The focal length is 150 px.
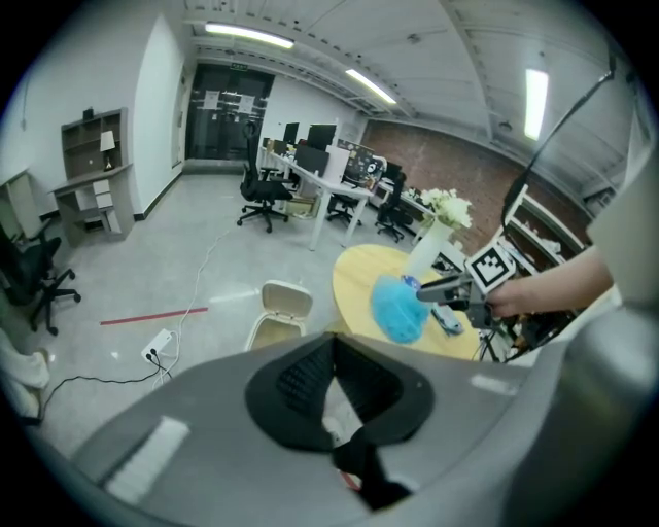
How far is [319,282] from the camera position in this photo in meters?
1.408

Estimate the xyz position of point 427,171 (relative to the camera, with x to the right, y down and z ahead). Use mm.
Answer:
(2324, -2037, 3088)

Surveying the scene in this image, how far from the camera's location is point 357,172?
4.580ft

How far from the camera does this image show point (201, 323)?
76.5cm

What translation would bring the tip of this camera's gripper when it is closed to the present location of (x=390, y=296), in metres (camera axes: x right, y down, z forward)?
(0.135, 0.045, 0.240)

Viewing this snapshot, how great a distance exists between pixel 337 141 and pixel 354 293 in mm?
1445

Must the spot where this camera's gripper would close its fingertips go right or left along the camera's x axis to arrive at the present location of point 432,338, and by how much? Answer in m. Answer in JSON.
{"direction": "right", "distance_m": 0.276}

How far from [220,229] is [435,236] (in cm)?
193.9

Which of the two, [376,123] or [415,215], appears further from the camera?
[376,123]

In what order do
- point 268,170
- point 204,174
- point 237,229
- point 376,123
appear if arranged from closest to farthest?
point 237,229
point 268,170
point 204,174
point 376,123

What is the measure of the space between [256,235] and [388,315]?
5.518ft

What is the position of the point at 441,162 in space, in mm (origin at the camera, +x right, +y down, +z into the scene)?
(2531, -2163, 2784)

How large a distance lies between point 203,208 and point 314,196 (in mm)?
1640

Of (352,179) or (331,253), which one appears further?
(331,253)

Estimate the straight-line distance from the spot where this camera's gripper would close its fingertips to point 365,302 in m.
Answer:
0.314

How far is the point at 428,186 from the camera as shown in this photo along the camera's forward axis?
10.301 feet

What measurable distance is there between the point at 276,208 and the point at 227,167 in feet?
8.208

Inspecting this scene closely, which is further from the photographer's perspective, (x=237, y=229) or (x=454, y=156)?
(x=454, y=156)

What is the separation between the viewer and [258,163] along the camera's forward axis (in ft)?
11.324

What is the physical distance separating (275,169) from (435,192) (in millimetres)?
2000

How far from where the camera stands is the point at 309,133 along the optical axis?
1629mm

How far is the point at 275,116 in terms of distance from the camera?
305.7 centimetres

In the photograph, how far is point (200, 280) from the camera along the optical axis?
0.984m

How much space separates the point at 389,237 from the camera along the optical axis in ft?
9.562

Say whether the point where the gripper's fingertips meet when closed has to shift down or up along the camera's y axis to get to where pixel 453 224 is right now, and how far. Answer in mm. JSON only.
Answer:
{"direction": "up", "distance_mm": 155}

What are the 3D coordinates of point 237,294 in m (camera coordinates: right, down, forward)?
(-0.693, 0.289, 1.028)

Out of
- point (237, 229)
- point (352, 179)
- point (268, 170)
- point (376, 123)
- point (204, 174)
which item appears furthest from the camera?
point (376, 123)
